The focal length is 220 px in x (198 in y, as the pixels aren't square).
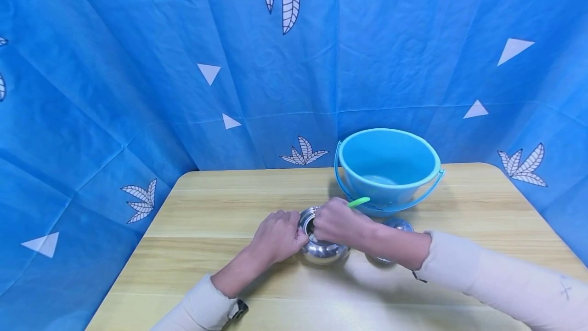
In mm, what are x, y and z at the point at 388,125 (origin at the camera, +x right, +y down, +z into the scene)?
(237, -117, 569)

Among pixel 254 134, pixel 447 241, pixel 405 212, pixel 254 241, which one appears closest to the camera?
pixel 447 241

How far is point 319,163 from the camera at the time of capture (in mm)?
697

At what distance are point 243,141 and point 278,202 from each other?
0.226 meters

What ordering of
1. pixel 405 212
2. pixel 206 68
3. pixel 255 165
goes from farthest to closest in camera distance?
pixel 255 165 > pixel 405 212 > pixel 206 68

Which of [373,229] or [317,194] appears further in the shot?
[317,194]

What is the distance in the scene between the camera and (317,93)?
0.515m

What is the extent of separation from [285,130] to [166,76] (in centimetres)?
31.5

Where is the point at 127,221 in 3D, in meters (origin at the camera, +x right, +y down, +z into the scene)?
(-0.448, 0.162, 0.569)

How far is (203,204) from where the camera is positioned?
0.640 m

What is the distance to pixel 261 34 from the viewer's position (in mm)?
428

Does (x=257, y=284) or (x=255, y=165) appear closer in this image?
(x=257, y=284)

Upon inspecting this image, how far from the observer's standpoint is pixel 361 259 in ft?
1.555

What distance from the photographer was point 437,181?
1.420 ft

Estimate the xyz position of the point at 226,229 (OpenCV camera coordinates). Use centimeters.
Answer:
(-19.2, 19.1, 58.0)

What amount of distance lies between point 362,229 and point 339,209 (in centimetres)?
4.9

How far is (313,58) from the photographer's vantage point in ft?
1.490

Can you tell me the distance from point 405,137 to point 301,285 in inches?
17.77

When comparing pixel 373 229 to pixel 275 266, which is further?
pixel 275 266

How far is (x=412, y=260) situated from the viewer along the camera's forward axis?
11.41 inches

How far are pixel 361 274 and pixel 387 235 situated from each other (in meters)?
0.218

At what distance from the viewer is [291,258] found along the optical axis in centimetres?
50.0

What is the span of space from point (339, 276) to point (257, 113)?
46.7 centimetres
